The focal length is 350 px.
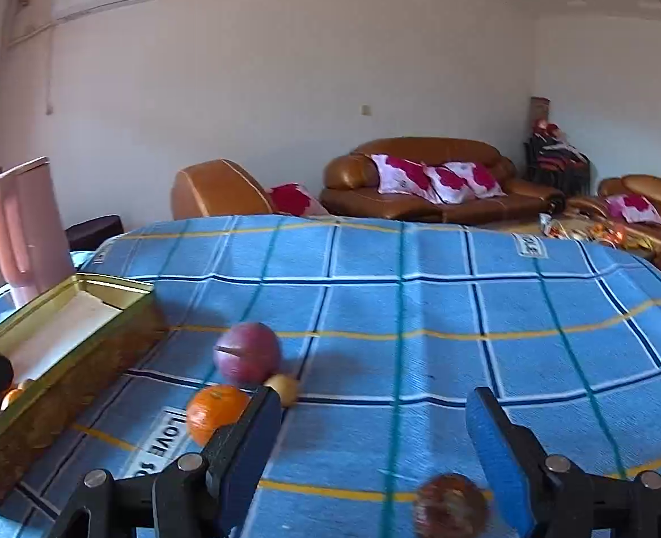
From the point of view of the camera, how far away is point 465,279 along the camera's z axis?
1.122ft

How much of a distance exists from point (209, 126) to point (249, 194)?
131.6 centimetres

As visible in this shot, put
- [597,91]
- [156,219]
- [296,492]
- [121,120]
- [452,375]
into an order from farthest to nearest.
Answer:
1. [597,91]
2. [156,219]
3. [121,120]
4. [452,375]
5. [296,492]

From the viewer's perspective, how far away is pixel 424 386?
0.770 feet

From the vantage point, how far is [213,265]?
1.374 ft

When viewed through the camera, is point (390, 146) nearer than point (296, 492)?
No

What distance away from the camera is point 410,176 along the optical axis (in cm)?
236.7

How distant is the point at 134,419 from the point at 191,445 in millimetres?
62

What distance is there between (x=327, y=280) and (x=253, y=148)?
2.37 meters

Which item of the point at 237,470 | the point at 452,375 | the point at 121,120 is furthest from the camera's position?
the point at 121,120

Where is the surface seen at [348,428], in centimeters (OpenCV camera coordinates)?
(1.0, 10.4, 21.1)

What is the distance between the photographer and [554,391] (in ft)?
0.69

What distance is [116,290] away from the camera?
0.36 metres

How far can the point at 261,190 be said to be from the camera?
1383 millimetres

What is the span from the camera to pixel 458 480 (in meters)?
0.14

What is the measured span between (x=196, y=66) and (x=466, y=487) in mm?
2694

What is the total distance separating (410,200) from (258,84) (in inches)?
56.19

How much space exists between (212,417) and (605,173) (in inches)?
168.35

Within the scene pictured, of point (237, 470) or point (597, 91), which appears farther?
point (597, 91)

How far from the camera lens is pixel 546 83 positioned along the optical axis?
325.6 cm

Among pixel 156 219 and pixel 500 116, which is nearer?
pixel 156 219

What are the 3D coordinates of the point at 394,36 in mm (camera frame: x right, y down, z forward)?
(495, -2101, 2585)

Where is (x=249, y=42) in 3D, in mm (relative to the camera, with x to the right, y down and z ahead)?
(-648, -1687, 2147)
